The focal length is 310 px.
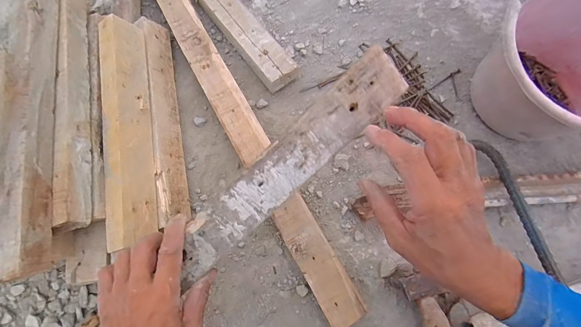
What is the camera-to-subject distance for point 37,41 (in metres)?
0.415

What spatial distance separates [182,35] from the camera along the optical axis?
21.77 inches

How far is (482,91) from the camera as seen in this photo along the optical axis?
49.3 cm

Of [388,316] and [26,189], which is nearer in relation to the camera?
[26,189]

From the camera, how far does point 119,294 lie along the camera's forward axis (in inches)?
11.50

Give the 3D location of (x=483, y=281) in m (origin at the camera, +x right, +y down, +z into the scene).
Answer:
(0.153, 0.094, 0.247)

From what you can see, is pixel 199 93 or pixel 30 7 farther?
pixel 199 93

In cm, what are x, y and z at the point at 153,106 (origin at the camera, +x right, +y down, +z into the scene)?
(-21.7, -8.9, 49.2)

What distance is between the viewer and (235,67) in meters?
0.584

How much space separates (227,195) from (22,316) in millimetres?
400

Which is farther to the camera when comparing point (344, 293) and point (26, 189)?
point (344, 293)

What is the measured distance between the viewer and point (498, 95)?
0.453 m

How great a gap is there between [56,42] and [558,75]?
2.615ft

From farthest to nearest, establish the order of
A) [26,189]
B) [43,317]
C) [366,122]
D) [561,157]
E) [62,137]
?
[561,157] → [43,317] → [62,137] → [26,189] → [366,122]

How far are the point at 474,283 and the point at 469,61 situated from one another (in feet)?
1.521

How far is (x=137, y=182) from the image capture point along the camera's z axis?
43.3 cm

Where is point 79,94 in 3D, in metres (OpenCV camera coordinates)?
(-0.296, -0.097, 0.435)

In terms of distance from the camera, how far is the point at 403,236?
0.264m

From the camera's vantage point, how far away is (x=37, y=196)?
14.30 inches

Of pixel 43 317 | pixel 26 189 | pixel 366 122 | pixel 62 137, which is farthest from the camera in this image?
pixel 43 317

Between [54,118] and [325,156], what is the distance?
0.361 m

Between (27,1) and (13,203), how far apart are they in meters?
0.282

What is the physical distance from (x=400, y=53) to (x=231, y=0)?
32.7cm
